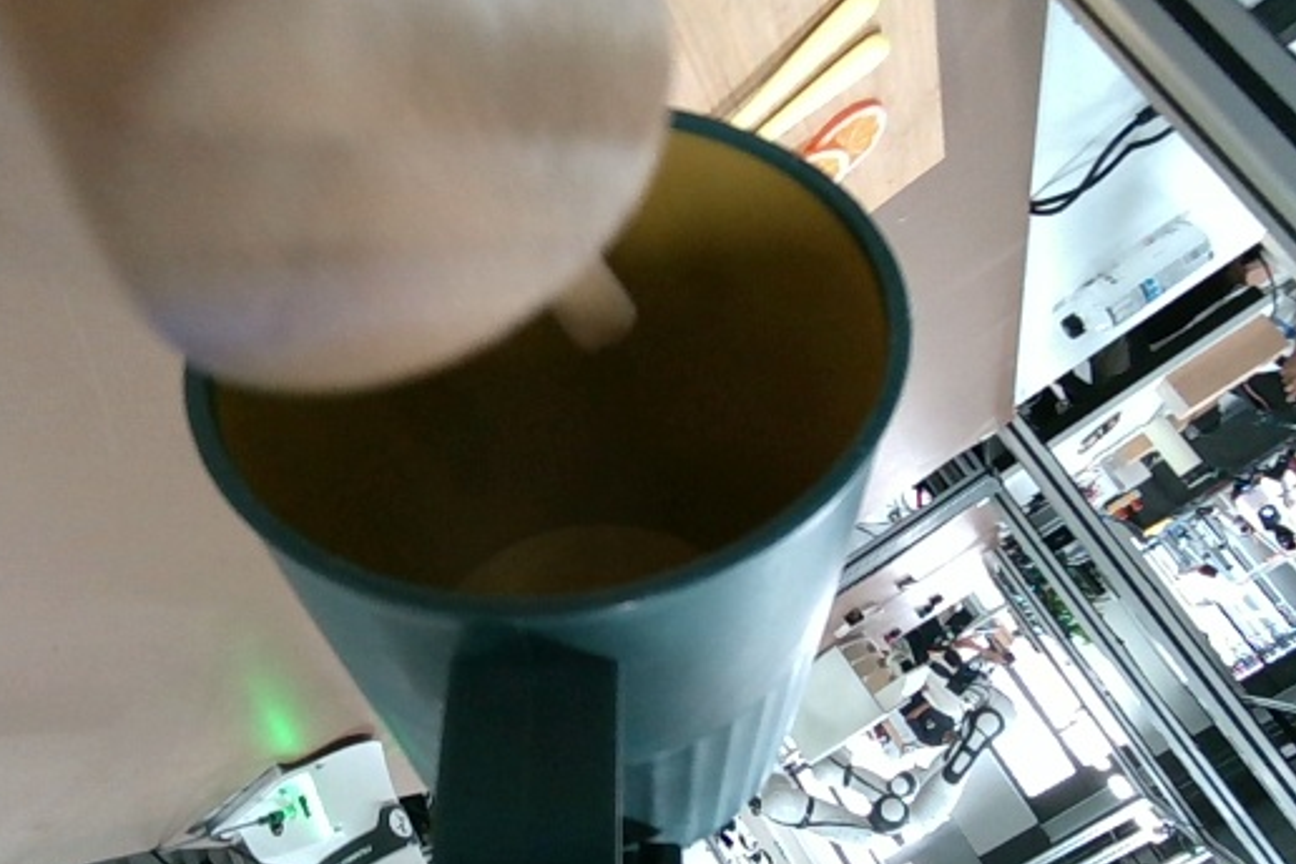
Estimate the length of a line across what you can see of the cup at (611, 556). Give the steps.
Physical span ≈ 6.9 cm
Opposite edges: (361, 689), (892, 408)
Apparent span = √((892 - 361)² + (689 - 408)²) = 601 px
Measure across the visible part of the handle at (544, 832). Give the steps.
Physical span ≈ 1.7 cm
Opposite edges: (436, 835), (619, 830)
Apparent span = √((619 - 436)² + (835 - 830)²) = 183 px
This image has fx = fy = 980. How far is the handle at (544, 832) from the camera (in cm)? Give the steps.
Distance = focal length · physical span / apparent span = 980 · 1.7 / 183 = 9.1 cm
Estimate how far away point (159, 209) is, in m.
0.096
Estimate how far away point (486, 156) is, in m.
0.098
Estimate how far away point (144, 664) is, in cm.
71.9
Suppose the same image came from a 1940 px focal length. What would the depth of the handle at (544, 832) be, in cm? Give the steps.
Distance = focal length · physical span / apparent span = 1940 · 1.7 / 183 = 18.0 cm
